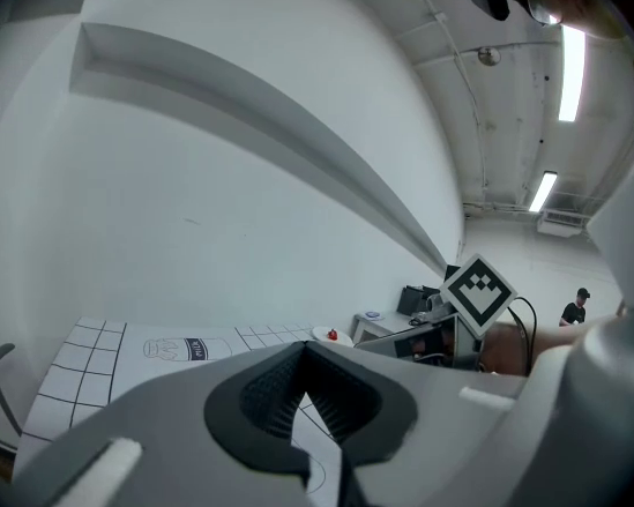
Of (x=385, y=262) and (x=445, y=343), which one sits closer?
(x=445, y=343)

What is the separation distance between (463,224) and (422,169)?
130.81 inches

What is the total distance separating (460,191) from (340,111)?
11.114 ft

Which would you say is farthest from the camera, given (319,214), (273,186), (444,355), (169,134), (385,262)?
(385,262)

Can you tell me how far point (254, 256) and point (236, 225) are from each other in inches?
5.04

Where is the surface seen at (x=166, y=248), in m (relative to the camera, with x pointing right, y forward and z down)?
(-0.434, 0.407, -0.017)

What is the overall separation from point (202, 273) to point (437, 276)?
9.861 feet

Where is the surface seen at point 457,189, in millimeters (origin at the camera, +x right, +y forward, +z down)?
(2411, 2459, -1099)

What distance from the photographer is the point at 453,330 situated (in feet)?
0.46

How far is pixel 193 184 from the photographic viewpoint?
0.43 metres

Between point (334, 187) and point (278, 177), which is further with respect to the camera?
point (334, 187)

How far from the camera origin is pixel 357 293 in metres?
1.05

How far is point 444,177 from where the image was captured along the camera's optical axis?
1670 millimetres

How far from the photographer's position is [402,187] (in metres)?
0.94

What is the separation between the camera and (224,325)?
543mm

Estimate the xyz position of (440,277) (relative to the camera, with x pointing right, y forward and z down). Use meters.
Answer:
(2.119, 2.634, 0.399)

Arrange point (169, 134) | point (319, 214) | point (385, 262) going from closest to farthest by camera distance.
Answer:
point (169, 134), point (319, 214), point (385, 262)

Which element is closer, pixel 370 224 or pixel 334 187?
pixel 334 187

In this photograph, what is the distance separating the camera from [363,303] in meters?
1.12

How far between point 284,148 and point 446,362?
0.75 meters

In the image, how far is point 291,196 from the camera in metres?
0.66

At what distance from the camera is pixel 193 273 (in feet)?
1.53

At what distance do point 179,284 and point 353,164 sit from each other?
2.681 ft
